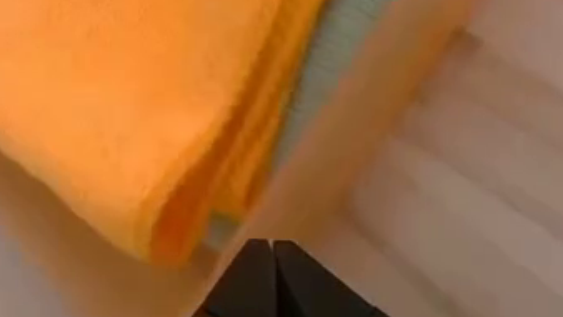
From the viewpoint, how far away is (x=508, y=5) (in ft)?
0.566

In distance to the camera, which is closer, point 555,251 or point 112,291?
point 555,251

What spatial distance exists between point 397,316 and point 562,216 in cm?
5.2

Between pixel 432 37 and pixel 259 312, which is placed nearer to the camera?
pixel 259 312

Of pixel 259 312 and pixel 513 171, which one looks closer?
pixel 259 312

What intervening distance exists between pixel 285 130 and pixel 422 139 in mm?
42

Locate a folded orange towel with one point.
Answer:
[115, 15]

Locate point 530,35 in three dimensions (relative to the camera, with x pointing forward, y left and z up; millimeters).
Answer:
(168, -73, 36)

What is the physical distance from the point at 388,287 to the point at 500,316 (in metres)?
0.030

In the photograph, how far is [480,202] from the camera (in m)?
0.161

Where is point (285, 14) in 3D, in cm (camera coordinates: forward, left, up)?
(16.2, -0.1, 4.3)

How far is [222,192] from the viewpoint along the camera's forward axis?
0.167 m

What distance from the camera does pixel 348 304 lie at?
78 millimetres

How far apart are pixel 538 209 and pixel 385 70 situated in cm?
5.8

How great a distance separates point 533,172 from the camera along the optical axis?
0.519 ft

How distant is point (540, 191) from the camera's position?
0.514ft

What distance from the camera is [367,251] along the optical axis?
167mm

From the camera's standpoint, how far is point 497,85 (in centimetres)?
16.8
